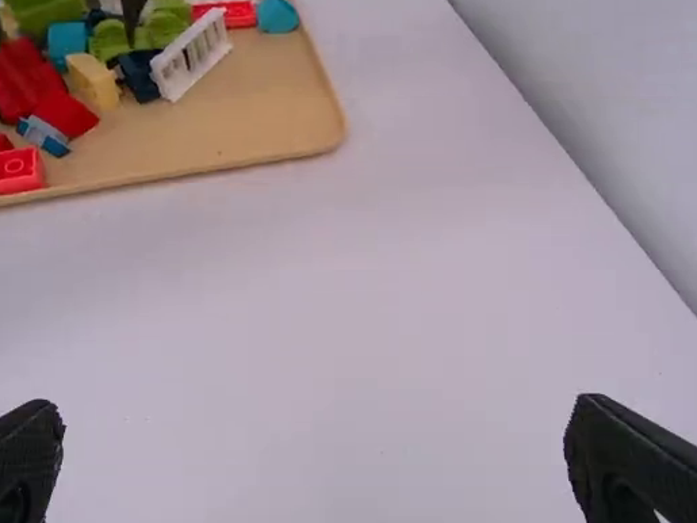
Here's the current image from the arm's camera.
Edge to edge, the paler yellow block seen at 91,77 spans 3 centimetres.
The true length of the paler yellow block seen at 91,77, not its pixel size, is 6 centimetres.
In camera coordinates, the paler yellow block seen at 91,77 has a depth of 45 centimetres.
